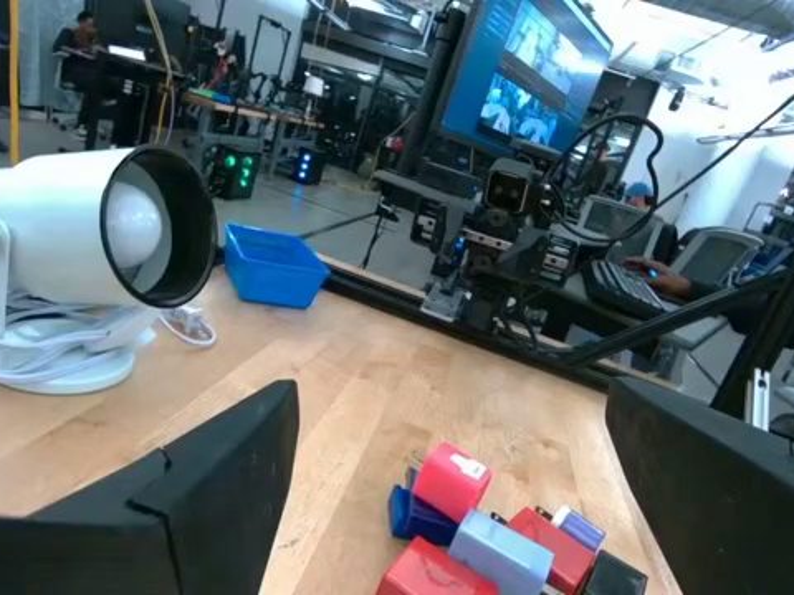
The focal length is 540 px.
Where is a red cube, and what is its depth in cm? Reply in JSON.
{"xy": [454, 478], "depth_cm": 32.8}
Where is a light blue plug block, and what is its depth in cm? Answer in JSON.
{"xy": [490, 547], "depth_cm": 30.4}
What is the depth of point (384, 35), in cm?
444.7
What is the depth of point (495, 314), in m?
0.756
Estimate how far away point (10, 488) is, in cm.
28.8
